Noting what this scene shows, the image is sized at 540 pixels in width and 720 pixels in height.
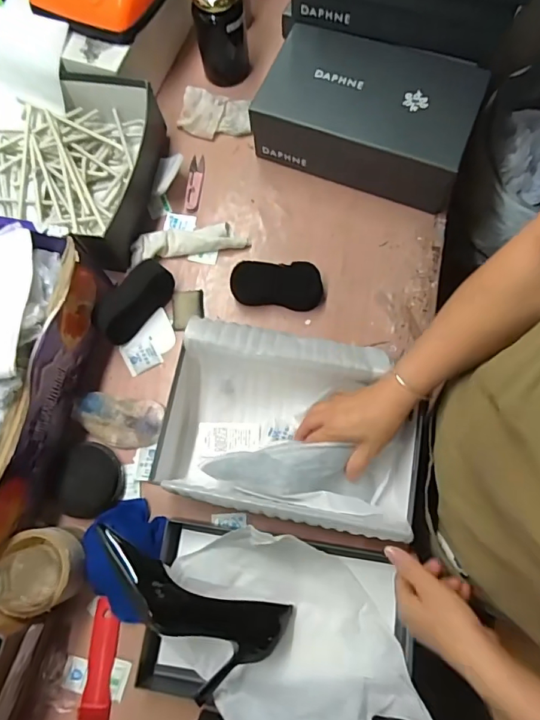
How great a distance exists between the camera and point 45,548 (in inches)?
20.70

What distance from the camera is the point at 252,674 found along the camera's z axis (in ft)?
1.707

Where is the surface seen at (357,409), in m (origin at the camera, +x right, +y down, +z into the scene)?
(0.097, 0.055, 0.508)

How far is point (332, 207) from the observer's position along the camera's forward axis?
0.705 m

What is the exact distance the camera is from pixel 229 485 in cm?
53.7

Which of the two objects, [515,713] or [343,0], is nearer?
[515,713]

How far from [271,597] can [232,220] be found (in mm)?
528

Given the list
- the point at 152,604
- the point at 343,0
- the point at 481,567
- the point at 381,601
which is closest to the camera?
the point at 481,567

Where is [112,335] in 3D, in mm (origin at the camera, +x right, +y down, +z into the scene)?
(-217, -34, 628)

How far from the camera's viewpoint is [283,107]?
0.624 m

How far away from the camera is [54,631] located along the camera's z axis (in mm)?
560

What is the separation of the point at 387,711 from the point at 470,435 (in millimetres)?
339

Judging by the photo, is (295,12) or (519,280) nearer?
(519,280)

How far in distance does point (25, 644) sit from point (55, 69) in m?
0.744

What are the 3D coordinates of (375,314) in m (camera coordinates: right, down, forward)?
(0.151, -0.065, 0.651)

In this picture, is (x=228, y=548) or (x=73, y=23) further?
(x=73, y=23)

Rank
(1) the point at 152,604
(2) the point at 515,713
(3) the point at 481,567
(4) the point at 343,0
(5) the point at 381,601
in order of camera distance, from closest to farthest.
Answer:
(2) the point at 515,713
(3) the point at 481,567
(1) the point at 152,604
(5) the point at 381,601
(4) the point at 343,0

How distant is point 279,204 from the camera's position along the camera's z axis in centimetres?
70.8

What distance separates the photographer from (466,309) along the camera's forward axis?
0.424 m

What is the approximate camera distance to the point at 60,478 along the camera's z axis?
1.898ft

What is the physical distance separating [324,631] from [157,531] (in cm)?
23.4

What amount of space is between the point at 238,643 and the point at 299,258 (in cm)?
49.7

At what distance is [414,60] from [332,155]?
0.562ft
